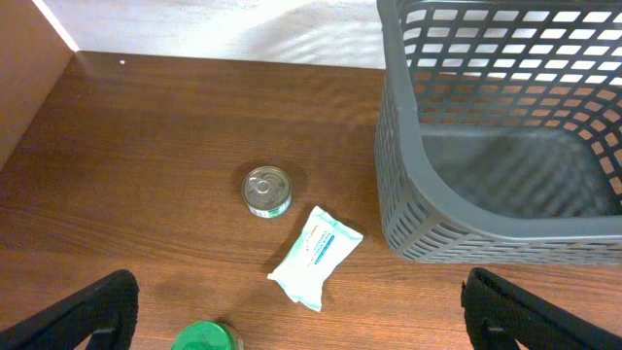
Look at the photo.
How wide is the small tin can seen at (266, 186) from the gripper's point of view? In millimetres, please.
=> I'd say 74 mm.
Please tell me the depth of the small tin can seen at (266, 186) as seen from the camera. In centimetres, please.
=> It's about 48.5 cm away.
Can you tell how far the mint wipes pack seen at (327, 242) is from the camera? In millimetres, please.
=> Roughly 449 mm from the viewpoint.
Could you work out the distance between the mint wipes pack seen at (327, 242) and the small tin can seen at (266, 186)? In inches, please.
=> The distance is about 4.9 in.
